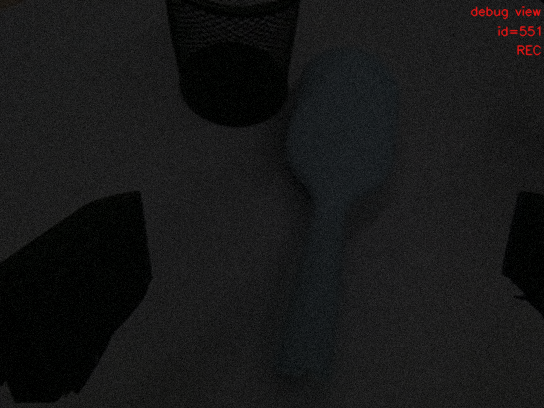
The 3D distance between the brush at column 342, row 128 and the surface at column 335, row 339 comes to 129 mm.
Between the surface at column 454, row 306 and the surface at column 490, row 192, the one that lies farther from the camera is the surface at column 490, row 192.
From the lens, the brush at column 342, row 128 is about 232 mm away.
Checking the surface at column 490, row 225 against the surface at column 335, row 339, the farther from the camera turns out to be the surface at column 490, row 225.
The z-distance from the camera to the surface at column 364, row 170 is 227 mm.
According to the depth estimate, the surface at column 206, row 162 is 261 mm from the camera.
